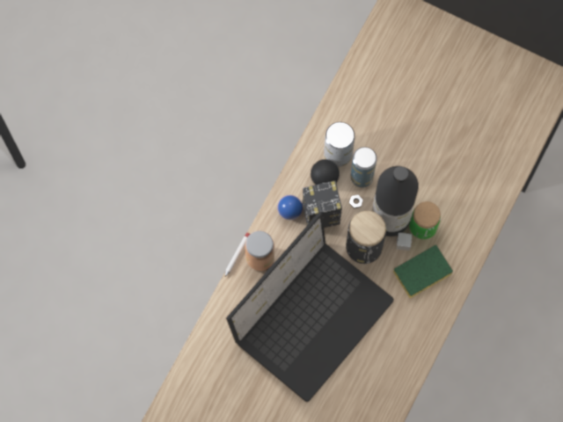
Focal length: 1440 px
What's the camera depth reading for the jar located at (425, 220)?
Close to 10.4 feet.

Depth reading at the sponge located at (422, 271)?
Around 10.5 feet.

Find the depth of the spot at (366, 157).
The spot at (366, 157) sits about 10.4 feet away.

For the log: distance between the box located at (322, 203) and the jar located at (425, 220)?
approx 0.8 feet

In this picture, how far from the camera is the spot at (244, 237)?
10.6 feet or so.

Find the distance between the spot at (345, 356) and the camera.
The camera is 10.4 feet from the spot at (345, 356).

